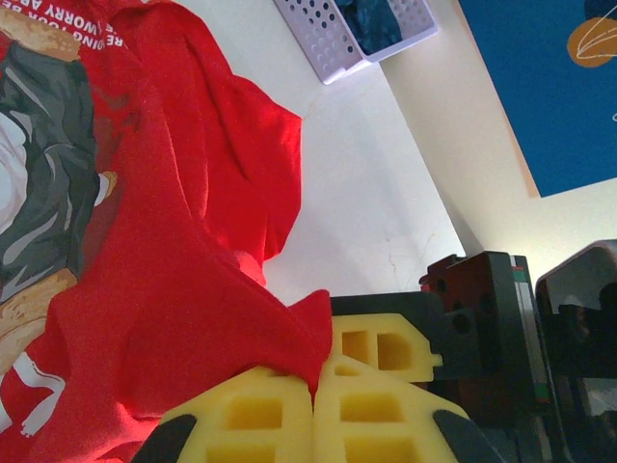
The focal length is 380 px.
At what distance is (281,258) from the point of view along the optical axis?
419 millimetres

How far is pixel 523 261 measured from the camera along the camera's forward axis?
12.8 centimetres

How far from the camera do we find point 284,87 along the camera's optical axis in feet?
1.588

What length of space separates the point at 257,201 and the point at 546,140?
47.7 centimetres

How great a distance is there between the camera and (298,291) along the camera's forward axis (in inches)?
16.64

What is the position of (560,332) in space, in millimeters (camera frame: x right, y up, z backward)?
(83, -34, -124)

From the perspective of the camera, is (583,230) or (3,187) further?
(583,230)

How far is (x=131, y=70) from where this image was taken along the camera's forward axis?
1.065ft

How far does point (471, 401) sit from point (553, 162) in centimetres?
59.6

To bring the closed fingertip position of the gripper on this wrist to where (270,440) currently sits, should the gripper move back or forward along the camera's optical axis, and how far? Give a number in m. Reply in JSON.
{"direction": "back", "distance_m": 0.035}

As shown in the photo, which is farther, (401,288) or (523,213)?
(523,213)

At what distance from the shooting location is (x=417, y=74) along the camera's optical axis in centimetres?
67.2

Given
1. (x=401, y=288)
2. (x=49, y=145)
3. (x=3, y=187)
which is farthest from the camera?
(x=401, y=288)

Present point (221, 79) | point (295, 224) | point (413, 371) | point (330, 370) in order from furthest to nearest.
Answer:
point (295, 224), point (221, 79), point (413, 371), point (330, 370)

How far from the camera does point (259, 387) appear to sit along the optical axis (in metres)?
0.073

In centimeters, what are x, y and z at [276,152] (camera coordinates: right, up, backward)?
(-3.5, 8.4, -40.8)

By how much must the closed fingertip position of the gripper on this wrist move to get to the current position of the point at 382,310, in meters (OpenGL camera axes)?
(0.021, 0.010, -0.024)

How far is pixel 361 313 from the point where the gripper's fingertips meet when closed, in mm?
30

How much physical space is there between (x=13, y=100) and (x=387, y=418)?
0.337 metres

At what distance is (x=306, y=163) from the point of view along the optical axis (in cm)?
47.6

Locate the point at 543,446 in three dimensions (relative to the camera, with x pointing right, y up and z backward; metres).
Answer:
(0.068, -0.063, -0.110)

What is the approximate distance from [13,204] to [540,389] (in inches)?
12.51

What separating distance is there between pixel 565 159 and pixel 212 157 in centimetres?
53.1

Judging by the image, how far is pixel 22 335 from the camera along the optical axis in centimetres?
24.2

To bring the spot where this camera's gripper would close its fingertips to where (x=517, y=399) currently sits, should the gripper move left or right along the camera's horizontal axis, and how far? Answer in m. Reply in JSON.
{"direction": "right", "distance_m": 0.059}

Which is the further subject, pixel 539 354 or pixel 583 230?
pixel 583 230

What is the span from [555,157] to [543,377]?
0.586m
